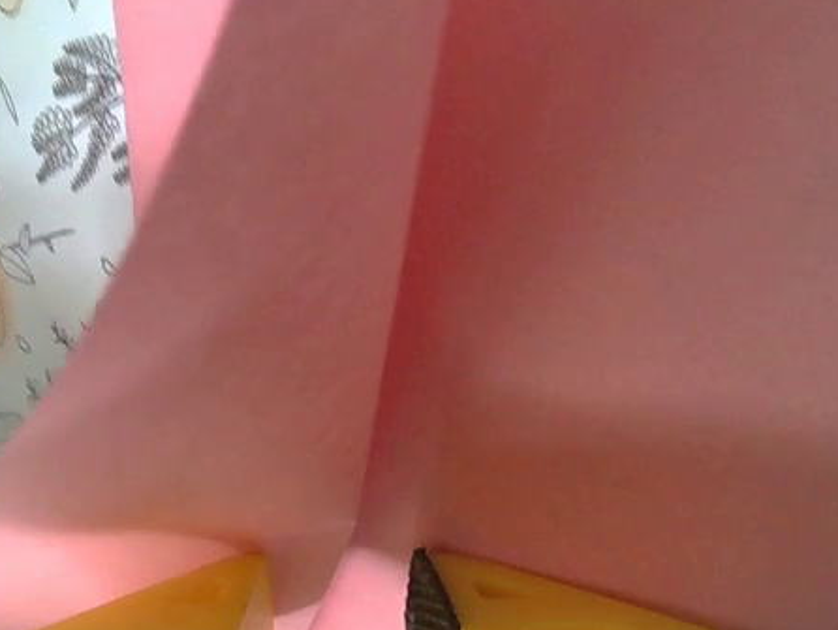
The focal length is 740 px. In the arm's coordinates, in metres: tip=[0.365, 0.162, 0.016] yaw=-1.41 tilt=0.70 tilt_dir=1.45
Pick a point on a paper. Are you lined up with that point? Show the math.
Paper: pixel (581, 232)
Spot straight below the gripper: (377, 564)
Offset right in the picture ≈ 0.025 m
Offset up in the picture ≈ 0.047 m
Picture right, in the arm's axes = (cos(yaw), sin(yaw)) = (cos(-1.41), sin(-1.41)) = (0.160, -0.987)
Picture up, in the arm's axes = (-sin(yaw), cos(yaw)) = (0.987, 0.160)
Move = offset right × picture right + offset up × picture up = 0.025 × (0.160, -0.987) + 0.047 × (0.987, 0.160) = (0.050, -0.017) m
Goal = tip + move = (0.365, 0.162) + (0.050, -0.017) = (0.415, 0.145) m
Distance to move = √(0.050² + (-0.017)²) = 0.053 m
Lined up (within 0.02 m)? 0.053 ≥ 0.02, so no
